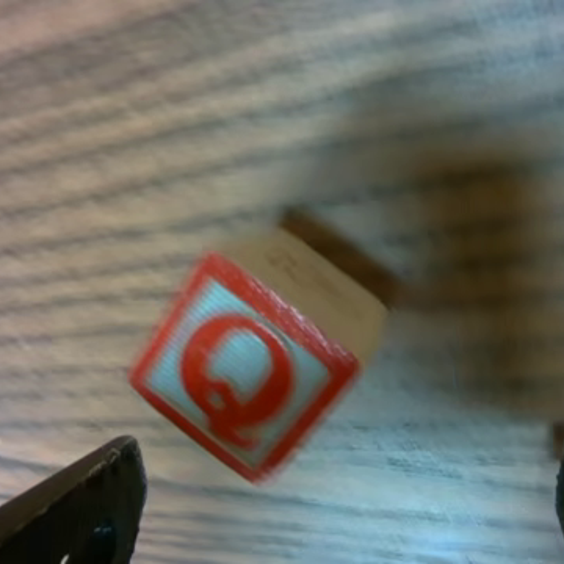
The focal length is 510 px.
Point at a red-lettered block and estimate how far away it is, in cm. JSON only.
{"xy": [263, 345], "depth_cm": 7.7}
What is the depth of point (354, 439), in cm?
11.2
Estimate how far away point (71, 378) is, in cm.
12.4
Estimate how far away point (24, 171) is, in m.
0.115
